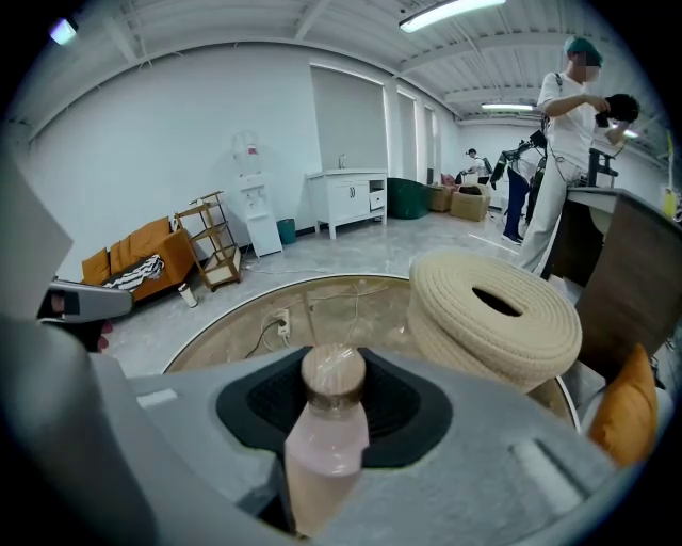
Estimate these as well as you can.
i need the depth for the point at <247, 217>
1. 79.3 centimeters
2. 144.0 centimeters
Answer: 2
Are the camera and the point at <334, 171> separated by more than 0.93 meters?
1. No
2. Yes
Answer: 2
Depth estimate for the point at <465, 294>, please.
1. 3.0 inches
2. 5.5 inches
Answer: 2
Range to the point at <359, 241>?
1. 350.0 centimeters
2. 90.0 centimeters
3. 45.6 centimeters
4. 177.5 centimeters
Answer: 4
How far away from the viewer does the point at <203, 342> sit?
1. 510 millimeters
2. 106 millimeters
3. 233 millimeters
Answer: 3
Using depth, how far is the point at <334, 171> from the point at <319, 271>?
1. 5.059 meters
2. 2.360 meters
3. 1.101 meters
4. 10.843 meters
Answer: 3
